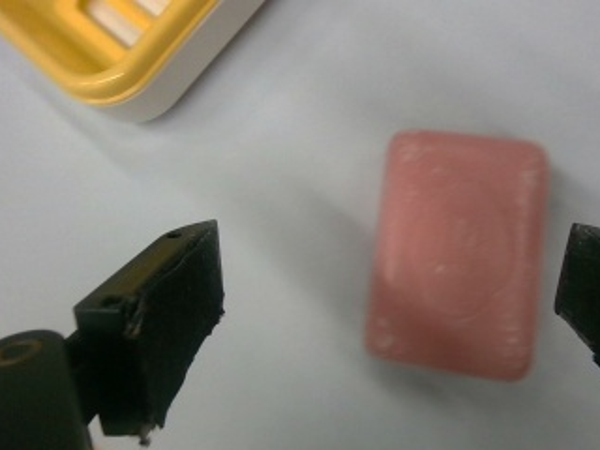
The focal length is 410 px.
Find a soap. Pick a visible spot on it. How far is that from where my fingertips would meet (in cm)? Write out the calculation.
Where the fingertips would meet: pixel (380, 248), depth ≈ 11.2 cm
Soap: pixel (458, 254), depth ≈ 12.6 cm
Ahead = object depth - fingertip depth = 12.6 - 11.2 = 1.4 cm
Right of the fingertips ≈ 2.5 cm
Down from the fingertips ≈ 0.3 cm
Total distance = sqrt(ahead^2 + right^2 + down^2) = sqrt(1.4^2 + 2.5^2 + 0.3^2) = 2.9 cm
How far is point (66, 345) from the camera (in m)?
0.060
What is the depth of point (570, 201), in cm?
15.6
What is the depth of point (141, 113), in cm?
15.6
